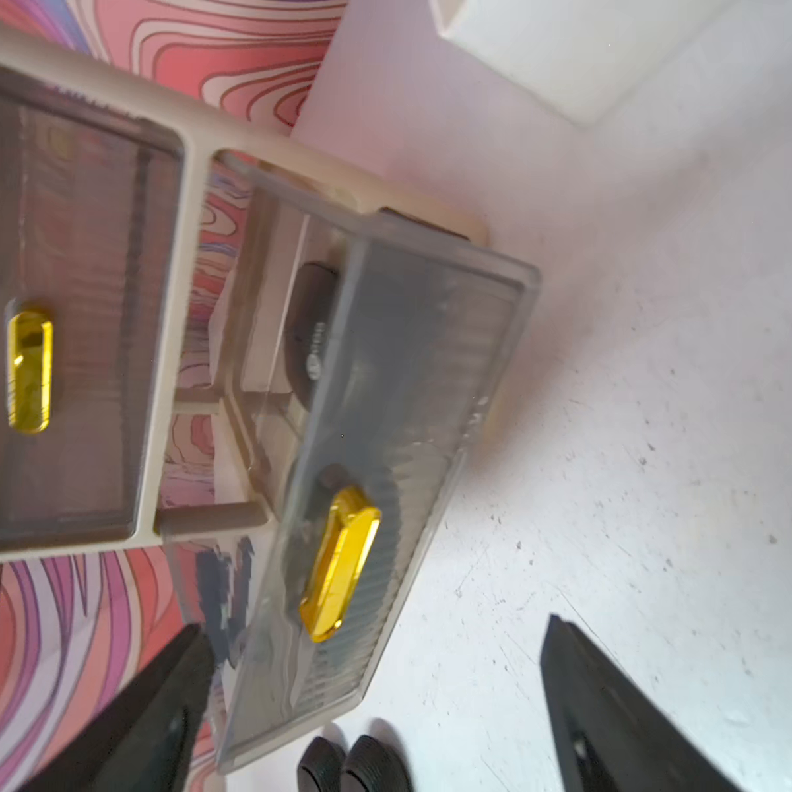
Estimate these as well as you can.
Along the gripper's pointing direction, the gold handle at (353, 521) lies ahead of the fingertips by 4.9 cm.
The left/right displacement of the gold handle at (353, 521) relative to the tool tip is 1.1 cm left.
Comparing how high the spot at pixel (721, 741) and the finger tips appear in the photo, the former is lower.
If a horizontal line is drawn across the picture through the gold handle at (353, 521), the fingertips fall below it.
